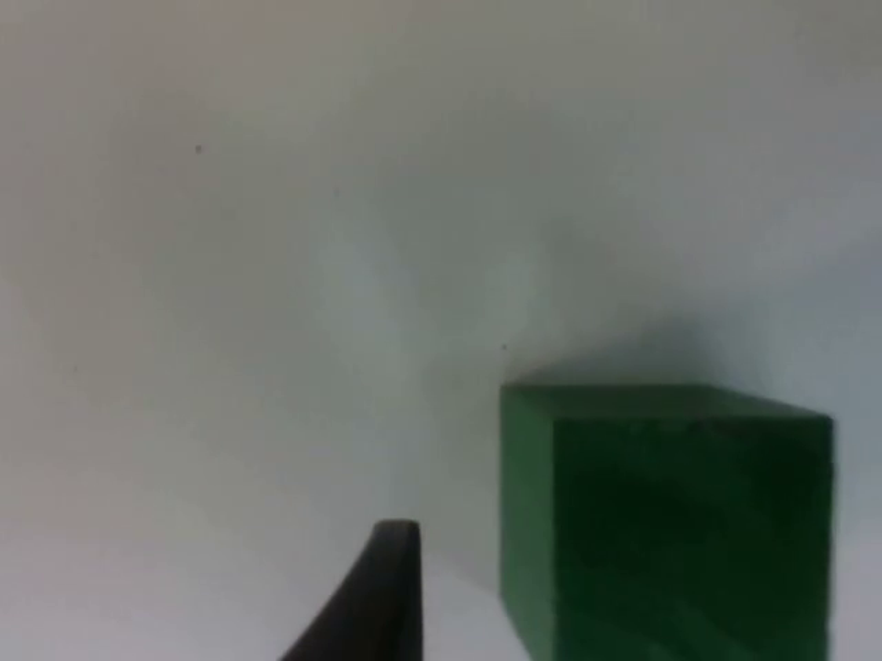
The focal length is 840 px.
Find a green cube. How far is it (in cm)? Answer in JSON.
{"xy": [669, 518], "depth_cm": 14.1}
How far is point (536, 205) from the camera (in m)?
0.187
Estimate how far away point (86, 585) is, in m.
0.182
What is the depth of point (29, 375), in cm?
17.8
